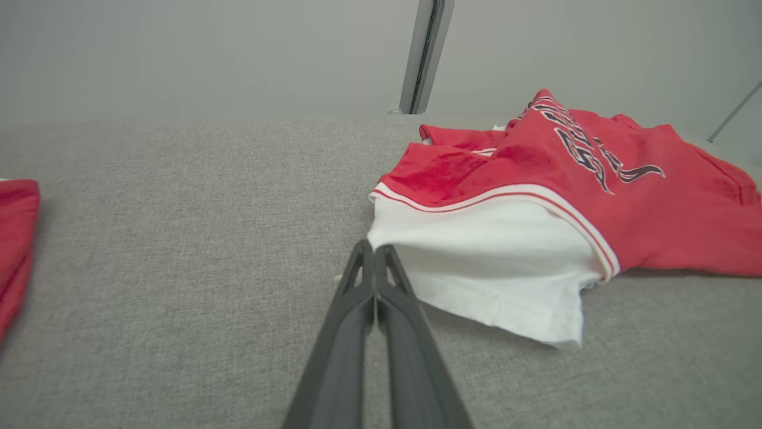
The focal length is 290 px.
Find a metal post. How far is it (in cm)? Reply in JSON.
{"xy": [426, 54], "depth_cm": 59.3}
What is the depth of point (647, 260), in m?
0.181
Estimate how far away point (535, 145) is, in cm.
18.2
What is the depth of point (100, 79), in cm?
49.4
